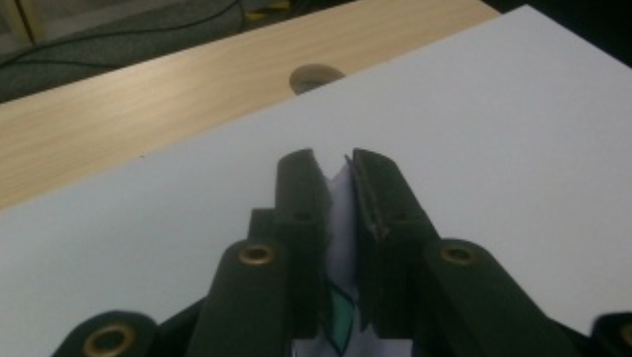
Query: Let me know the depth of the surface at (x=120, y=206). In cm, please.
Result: 21.7
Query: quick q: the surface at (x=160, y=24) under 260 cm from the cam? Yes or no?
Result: Yes.
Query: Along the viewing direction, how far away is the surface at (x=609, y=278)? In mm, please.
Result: 248
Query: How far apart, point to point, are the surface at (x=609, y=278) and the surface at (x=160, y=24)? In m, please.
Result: 1.441
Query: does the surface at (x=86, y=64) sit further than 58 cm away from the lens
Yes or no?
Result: Yes.
